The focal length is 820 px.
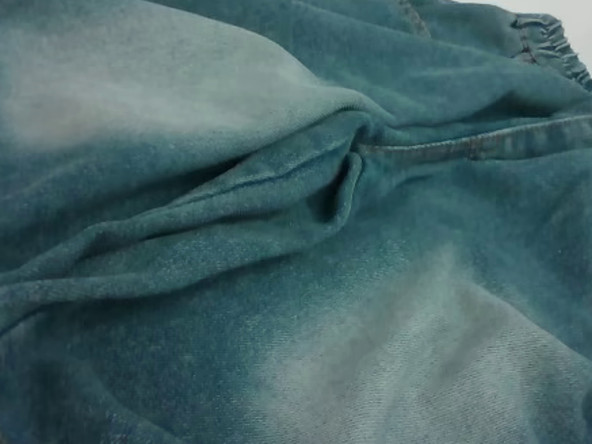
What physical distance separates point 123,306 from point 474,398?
127 millimetres

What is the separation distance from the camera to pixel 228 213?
0.907 ft

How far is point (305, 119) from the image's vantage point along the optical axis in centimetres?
32.5

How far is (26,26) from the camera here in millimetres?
316

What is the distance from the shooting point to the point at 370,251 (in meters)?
0.326

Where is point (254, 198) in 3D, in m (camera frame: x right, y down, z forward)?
(-0.015, -0.008, 0.286)

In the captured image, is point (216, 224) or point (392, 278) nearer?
point (216, 224)

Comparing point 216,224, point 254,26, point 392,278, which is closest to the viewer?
point 216,224

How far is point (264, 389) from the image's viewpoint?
0.254m

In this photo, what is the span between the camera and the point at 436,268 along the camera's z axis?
338mm

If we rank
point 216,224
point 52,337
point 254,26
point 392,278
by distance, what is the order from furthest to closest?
point 254,26 > point 392,278 > point 216,224 > point 52,337

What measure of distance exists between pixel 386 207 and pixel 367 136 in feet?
0.104

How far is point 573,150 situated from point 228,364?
0.826ft

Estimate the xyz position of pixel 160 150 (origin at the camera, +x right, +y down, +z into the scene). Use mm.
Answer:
(-46, -24, 277)

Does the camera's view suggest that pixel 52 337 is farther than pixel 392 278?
No

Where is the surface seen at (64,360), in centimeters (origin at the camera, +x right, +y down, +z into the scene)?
(-6.4, 3.8, 22.6)

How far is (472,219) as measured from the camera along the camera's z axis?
0.375 meters

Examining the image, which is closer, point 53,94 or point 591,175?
point 53,94

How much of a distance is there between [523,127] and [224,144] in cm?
18.8

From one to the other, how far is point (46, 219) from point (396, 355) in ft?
0.420

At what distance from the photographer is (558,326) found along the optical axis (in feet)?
1.129

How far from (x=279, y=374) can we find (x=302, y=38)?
0.650ft

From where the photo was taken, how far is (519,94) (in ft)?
1.429
